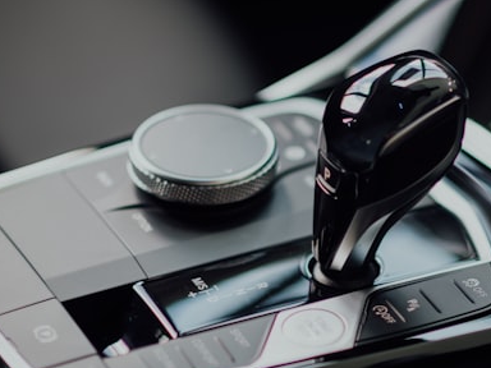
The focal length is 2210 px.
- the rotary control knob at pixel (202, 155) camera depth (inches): 34
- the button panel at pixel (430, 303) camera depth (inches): 33
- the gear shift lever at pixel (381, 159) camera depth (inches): 32
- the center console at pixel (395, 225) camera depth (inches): 34
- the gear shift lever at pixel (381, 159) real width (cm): 5
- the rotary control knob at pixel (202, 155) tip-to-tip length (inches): 2
